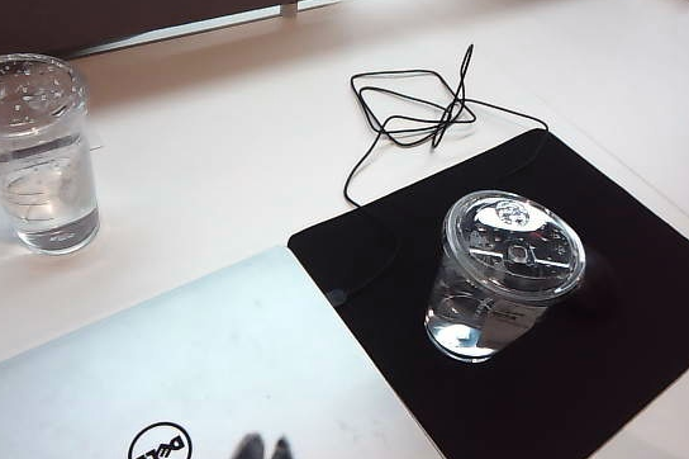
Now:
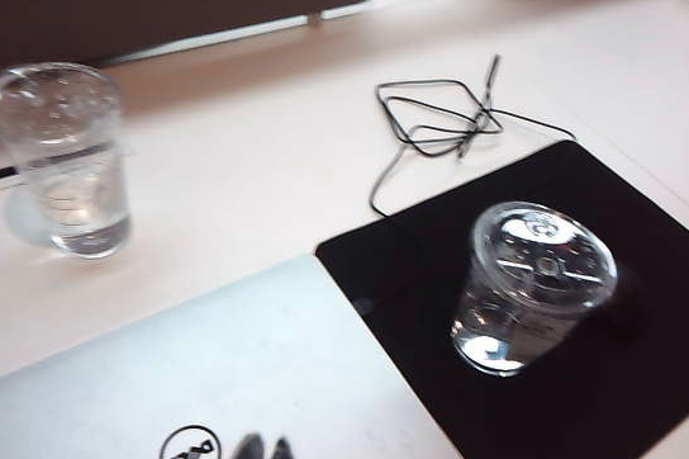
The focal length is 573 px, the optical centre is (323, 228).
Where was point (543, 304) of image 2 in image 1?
[514, 292]
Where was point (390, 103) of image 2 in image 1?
[364, 93]
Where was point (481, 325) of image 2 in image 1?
[454, 313]
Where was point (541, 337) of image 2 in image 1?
[512, 324]
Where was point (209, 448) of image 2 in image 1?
[179, 444]
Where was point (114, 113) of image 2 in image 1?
[81, 105]
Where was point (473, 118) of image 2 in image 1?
[446, 108]
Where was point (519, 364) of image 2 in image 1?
[491, 350]
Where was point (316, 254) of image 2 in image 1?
[287, 245]
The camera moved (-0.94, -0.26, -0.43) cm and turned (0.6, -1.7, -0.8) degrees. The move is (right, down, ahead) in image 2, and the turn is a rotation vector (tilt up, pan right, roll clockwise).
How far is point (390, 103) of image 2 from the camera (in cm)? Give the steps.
In image 1: (364, 93)
Lens distortion: small
Without the rotation = (364, 93) rotated by (-0.6, 1.7, 0.8) degrees = (383, 100)
Parallax in x = 383 - 390 = -7 px, too small to triangulate
Depth by eye ~ 69.9 cm
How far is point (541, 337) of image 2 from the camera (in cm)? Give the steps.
In image 1: (512, 324)
Lens distortion: small
Without the rotation = (512, 324) rotated by (-0.6, 1.7, 0.8) degrees = (530, 334)
Parallax in x = 530 - 541 = -11 px
Pixels from centre = 530 - 323 = 207 px
Depth = (focal length * move right - pixels from centre * move ahead) / parallax = (573 * (-0.94) - 207 * (-0.43)) / (-11) = (-538.62 - (-89.01)) / (-11) = -449.61 / (-11) = 40.9 cm
